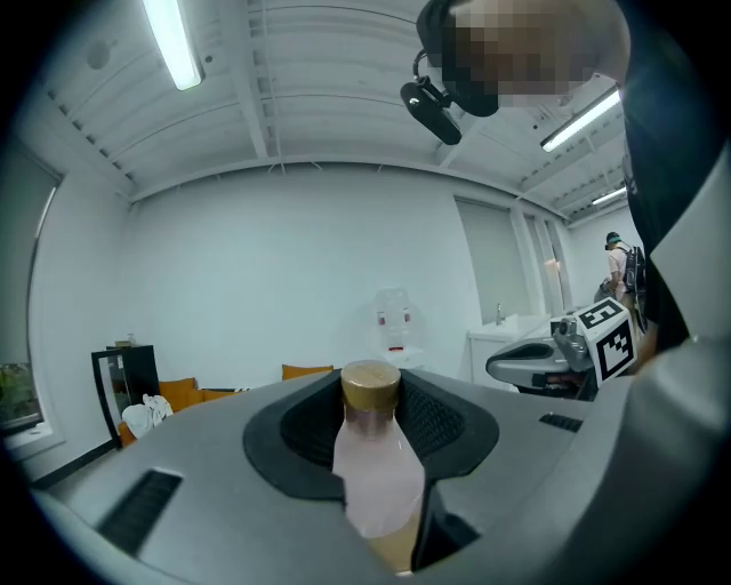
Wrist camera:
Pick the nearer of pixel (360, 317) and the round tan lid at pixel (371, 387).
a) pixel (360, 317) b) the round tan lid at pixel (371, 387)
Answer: b)
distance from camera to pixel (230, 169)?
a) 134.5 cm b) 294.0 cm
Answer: a)
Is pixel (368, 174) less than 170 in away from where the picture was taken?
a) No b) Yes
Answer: b)
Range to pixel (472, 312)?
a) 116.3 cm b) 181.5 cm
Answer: b)
